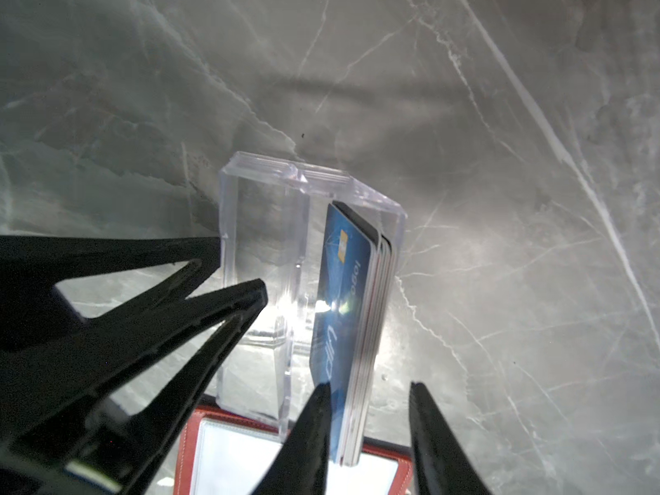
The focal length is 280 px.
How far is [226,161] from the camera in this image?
150 millimetres

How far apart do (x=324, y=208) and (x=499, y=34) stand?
4.39 inches

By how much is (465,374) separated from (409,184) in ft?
0.390

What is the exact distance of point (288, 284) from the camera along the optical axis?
163 mm

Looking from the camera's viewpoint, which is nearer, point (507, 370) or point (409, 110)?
point (409, 110)

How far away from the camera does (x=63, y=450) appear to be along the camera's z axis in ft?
0.263

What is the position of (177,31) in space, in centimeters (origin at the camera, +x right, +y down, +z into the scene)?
(-6.9, -9.3, 13.6)

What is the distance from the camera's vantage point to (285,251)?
158 mm

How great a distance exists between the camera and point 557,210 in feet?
0.439

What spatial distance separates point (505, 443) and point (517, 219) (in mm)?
149

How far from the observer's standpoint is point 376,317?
92 millimetres

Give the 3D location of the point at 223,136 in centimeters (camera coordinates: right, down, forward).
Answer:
(-5.2, -5.3, 14.6)

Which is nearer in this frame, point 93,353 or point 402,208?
point 93,353

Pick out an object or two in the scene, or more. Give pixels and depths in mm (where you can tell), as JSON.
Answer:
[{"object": "clear acrylic stand", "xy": [262, 215]}, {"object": "credit cards", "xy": [352, 308], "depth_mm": 99}]

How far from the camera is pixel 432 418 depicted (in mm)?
71

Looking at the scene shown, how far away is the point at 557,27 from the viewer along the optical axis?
0.111 m

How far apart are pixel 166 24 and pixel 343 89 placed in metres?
0.084

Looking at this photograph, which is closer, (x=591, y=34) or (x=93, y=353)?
(x=93, y=353)
